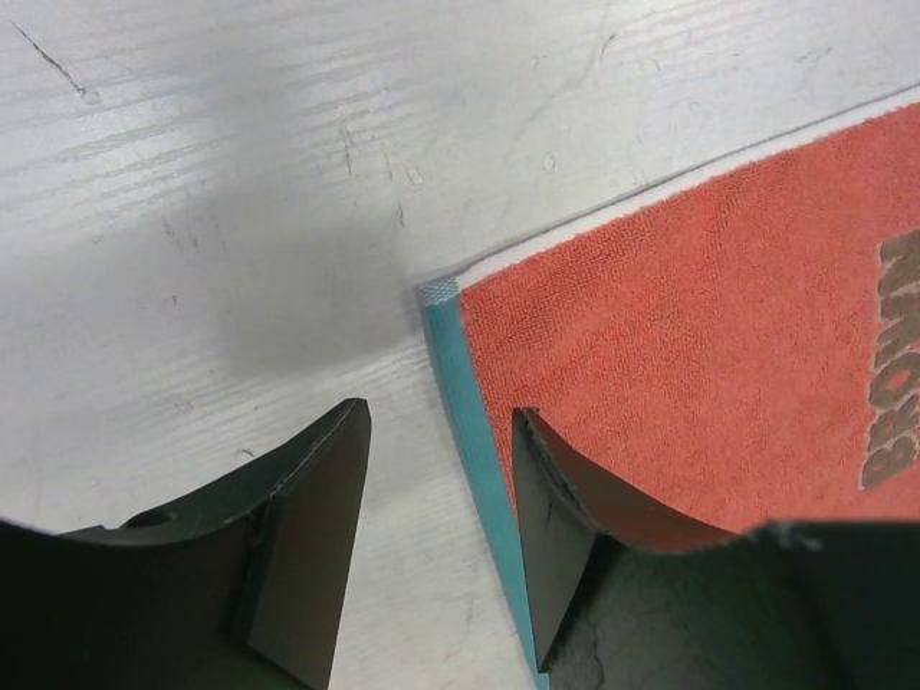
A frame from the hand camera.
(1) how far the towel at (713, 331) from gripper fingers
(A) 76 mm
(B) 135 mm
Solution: (B) 135 mm
